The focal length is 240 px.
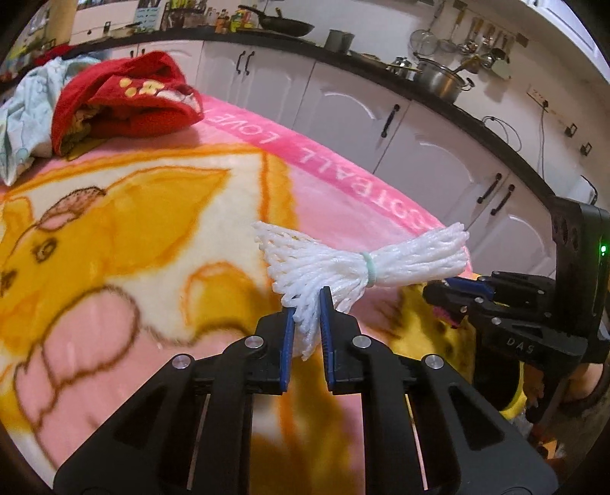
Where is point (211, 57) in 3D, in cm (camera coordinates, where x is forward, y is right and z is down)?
(94.4, -53.0, -104.7)

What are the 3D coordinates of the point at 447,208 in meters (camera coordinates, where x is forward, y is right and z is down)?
(0.681, 0.480, -0.115)

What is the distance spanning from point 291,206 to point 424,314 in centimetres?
16.2

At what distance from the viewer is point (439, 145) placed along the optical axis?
606mm

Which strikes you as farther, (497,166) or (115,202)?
(497,166)

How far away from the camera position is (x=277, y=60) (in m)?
0.773

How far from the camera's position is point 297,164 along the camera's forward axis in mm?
292

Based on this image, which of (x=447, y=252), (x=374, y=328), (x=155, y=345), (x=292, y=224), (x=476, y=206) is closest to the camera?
(x=155, y=345)

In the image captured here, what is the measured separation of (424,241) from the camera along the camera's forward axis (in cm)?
14.3

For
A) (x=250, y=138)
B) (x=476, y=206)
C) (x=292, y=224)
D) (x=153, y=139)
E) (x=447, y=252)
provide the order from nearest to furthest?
1. (x=447, y=252)
2. (x=292, y=224)
3. (x=153, y=139)
4. (x=250, y=138)
5. (x=476, y=206)

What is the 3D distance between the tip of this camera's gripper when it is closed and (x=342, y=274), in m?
0.027

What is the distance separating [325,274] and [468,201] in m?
0.734

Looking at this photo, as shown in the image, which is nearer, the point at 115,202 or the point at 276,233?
the point at 276,233

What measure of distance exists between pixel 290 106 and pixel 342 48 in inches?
18.52

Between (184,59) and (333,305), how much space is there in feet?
4.948

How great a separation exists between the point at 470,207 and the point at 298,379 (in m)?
0.768

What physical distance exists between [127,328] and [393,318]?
0.627 feet

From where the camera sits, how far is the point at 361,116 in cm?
71.5

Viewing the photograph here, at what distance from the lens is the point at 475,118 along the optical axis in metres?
0.802

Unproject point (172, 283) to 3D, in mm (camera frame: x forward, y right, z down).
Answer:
(136, -88, 27)

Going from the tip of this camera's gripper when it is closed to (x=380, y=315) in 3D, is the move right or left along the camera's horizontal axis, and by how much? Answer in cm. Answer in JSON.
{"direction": "right", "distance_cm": 6.0}

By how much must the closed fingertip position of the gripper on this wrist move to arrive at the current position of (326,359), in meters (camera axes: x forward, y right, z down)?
(-0.055, 0.008, 0.007)

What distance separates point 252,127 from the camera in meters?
0.341

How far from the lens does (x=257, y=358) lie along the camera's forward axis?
0.245 feet

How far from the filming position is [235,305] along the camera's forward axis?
143 millimetres

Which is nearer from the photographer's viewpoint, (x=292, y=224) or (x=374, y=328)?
(x=374, y=328)

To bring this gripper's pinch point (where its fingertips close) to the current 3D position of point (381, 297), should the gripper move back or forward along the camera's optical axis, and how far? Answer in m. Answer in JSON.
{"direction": "forward", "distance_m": 0.054}
